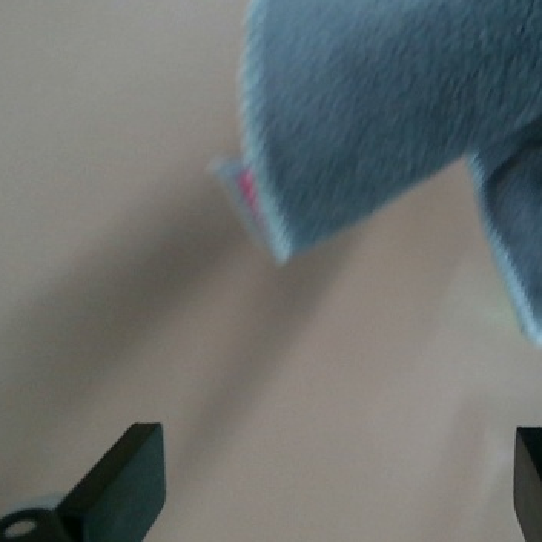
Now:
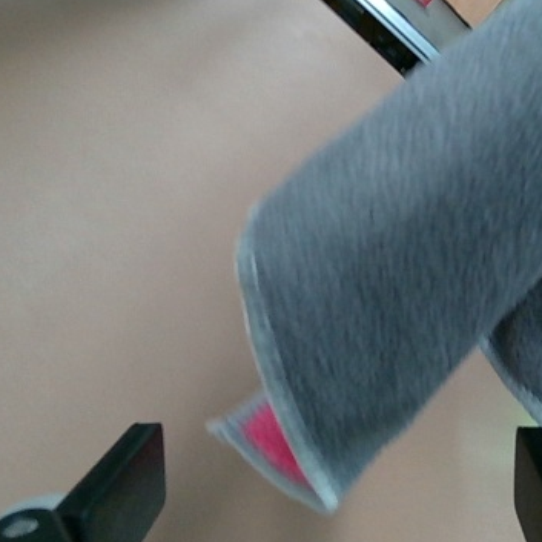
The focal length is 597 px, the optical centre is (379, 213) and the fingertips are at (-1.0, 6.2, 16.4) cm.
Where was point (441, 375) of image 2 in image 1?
[403, 176]
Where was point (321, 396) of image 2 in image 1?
[285, 152]
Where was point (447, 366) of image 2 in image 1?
[410, 170]
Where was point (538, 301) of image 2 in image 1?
[537, 160]
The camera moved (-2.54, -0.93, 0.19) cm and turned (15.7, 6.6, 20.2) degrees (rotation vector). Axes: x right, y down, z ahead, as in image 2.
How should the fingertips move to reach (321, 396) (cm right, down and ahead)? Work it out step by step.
Match in image 1: (285, 152)
Lens distortion: small
Without the rotation = (285, 152) rotated by (-15.7, -6.6, -20.2) degrees = (225, 365)
Shift in x = 225 − 321 = -96 px
Pixels from centre = 225 − 379 = -154 px
Depth = (focal length × move right − pixels from centre × move ahead) / shift = (597 × (-2.54) − (-154) × 0.19) / (-96) = (-1516.38 − (-29.26)) / (-96) = -1487.12 / (-96) = 15.5 cm
Right of the camera = (x − centre x) × depth / focal length = (321 − 379) × 15.5 / 597 = -1.5 cm
Down from the camera = (y − centre y) × depth / focal length = (396 − 213) × 15.5 / 597 = 4.8 cm
From the fingertips = (right, down, depth) − fingertips = (-1.5, 4.8, 15.5) − (-1.0, 6.2, 16.4) = (-0.5, -1.4, -0.9) cm
Is that point where the fingertips would close? maybe
